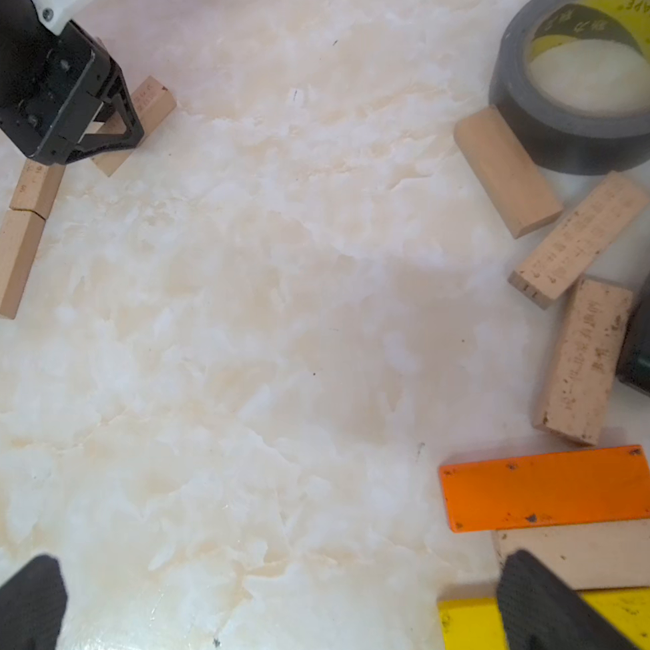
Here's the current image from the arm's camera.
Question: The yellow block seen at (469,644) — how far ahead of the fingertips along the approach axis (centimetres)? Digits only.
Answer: 5.7

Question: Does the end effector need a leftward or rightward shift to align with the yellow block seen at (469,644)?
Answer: right

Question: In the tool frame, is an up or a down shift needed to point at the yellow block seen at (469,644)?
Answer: down

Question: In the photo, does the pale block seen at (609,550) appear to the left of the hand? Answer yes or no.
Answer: no

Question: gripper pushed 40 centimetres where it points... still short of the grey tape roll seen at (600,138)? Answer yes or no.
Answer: no

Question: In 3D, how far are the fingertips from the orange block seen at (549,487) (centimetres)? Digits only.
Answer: 17.3

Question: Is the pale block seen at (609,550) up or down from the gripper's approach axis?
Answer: down

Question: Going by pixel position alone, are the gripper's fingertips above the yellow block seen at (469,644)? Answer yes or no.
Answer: yes

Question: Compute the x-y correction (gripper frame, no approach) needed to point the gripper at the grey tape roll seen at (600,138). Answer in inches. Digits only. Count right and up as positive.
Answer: [6.6, 2.5]

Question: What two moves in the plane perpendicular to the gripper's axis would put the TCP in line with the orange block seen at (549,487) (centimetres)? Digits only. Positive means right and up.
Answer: [12.7, -6.9]

